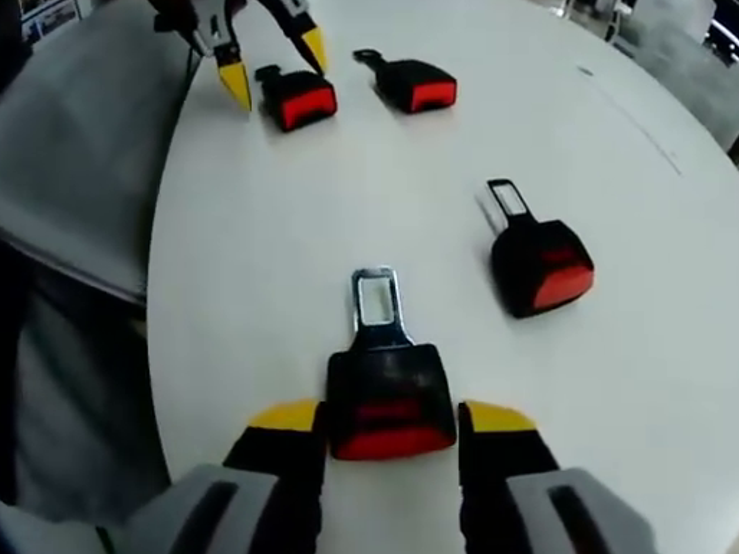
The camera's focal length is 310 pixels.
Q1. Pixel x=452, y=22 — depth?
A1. 39.3 cm or so.

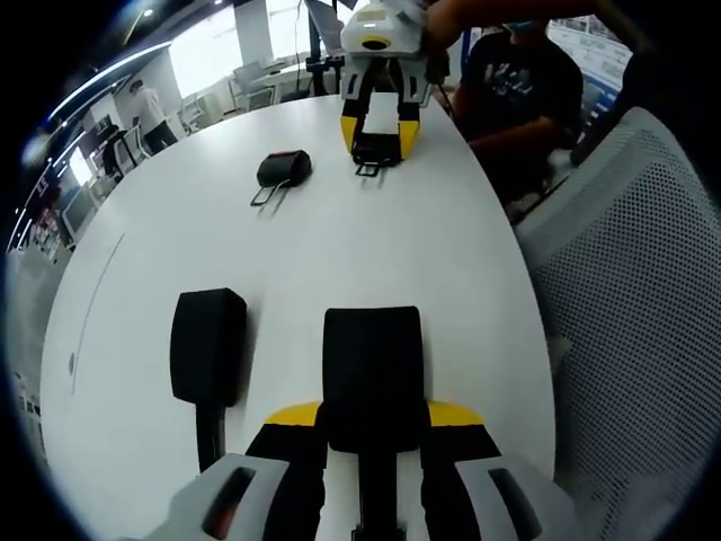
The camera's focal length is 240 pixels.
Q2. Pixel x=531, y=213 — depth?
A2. 17.9 cm or so.

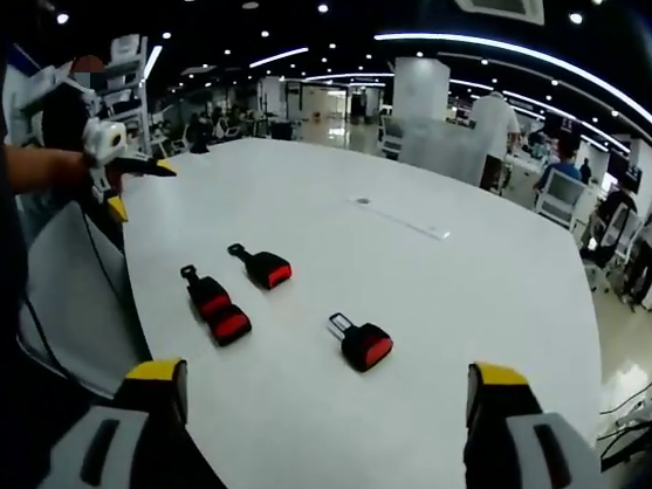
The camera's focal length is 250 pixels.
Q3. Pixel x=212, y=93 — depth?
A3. 521.8 cm or so.

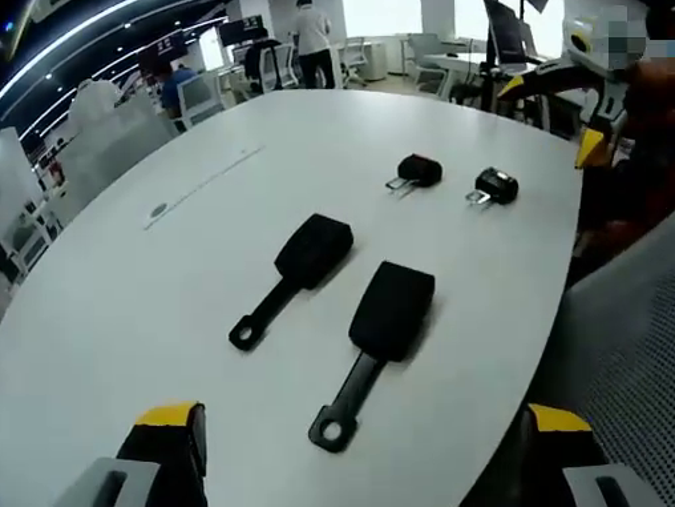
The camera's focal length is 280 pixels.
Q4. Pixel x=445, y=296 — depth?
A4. 23.1 cm or so.

